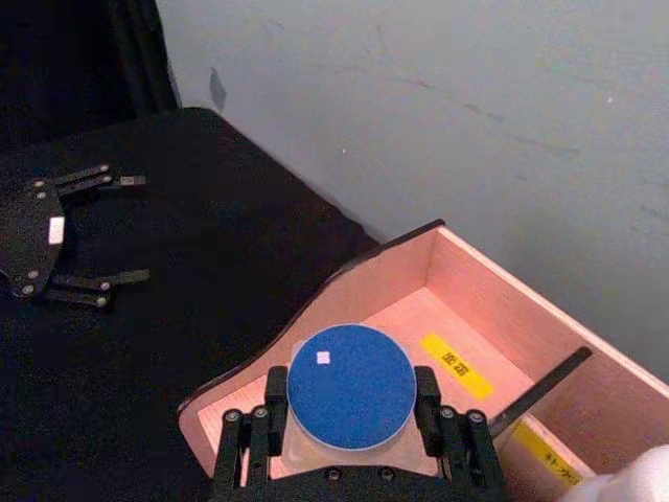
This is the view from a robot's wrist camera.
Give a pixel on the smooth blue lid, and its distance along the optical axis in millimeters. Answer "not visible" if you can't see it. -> x=350, y=386, 145 mm
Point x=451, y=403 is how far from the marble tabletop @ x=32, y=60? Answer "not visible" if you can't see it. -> not visible
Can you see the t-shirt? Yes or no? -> no
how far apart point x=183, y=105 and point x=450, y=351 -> 836 mm
